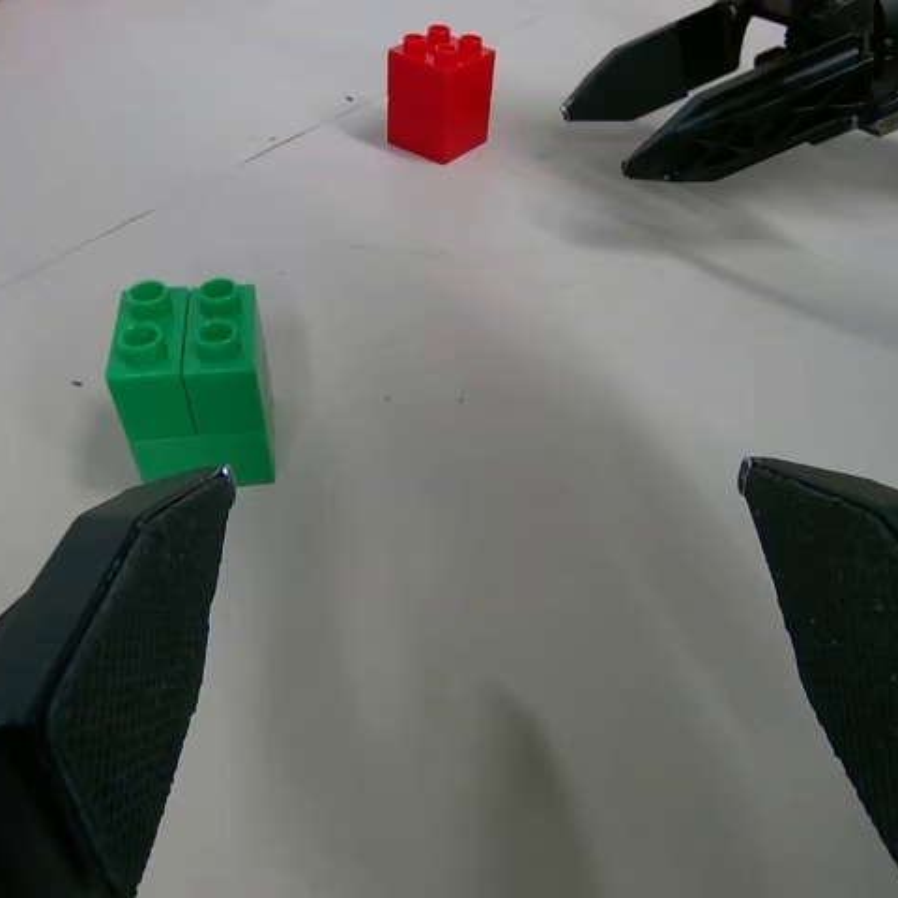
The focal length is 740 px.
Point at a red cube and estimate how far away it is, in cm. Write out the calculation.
Location: (438, 75)
Opposite edges: (390, 89), (489, 97)
Size in pixels = √((489 − 390)² + (97 − 89)²) = 99 px
Physical size ≈ 4.0 cm
Depth = focal length × physical size ÷ size in pixels = 740 × 4.0 ÷ 99 = 29.9 cm
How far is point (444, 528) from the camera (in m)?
0.177
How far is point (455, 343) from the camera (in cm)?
22.6
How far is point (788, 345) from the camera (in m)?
0.227
